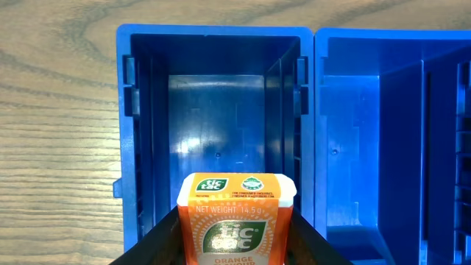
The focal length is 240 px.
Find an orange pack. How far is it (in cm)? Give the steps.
Location: (234, 205)
Edges: (180, 218), (290, 218)
Size in the image = 290 - 180 = 110 px
True size: about 3.5 cm
Depth = focal length * true size / size in the image = 240 * 3.5 / 110 = 7.6 cm
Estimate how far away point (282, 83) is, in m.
0.152
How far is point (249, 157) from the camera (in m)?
0.203
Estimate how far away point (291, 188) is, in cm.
7.8
